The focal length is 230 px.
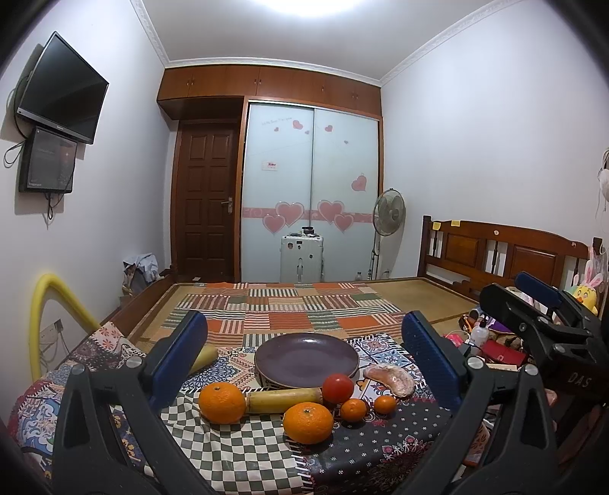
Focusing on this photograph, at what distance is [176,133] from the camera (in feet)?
8.10

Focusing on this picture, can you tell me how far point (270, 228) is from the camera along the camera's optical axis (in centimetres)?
233.6

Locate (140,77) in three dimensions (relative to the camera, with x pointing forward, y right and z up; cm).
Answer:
(128.8, -150.0, 153.0)

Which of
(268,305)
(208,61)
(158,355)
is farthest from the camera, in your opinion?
(208,61)

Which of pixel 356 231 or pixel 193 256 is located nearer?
pixel 356 231

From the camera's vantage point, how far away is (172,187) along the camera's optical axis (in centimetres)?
256.1

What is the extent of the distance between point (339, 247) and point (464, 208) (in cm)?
138.2

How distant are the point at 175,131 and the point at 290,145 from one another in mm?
1634

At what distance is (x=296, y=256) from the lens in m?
2.03

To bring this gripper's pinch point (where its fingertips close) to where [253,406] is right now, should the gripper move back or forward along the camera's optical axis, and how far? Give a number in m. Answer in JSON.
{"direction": "forward", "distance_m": 0.138}

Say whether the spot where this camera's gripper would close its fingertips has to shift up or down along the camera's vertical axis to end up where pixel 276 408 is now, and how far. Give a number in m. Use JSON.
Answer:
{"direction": "down", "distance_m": 0.196}

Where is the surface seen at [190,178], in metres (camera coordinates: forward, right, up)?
(2.610, -1.448, 0.853)

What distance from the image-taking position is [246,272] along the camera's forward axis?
233.1 centimetres

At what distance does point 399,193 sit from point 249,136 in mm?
1575

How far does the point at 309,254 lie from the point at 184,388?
1.75m

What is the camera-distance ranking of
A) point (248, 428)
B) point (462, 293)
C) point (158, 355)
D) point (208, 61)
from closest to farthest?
1. point (158, 355)
2. point (248, 428)
3. point (462, 293)
4. point (208, 61)

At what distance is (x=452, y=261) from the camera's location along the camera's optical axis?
147.7 centimetres

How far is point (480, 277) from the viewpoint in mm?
1207

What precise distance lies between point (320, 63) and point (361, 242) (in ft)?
6.95

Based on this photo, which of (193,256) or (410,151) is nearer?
(410,151)

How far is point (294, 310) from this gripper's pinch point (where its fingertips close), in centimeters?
105.1

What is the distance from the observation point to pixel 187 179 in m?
2.60

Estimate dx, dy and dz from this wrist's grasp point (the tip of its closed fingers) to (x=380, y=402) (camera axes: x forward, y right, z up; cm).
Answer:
(14.8, 11.1, -19.8)

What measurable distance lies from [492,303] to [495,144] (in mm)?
1601

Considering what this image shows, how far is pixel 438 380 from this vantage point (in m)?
0.07

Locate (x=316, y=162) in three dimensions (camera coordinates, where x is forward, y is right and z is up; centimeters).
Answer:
(233.4, 11.7, 86.8)
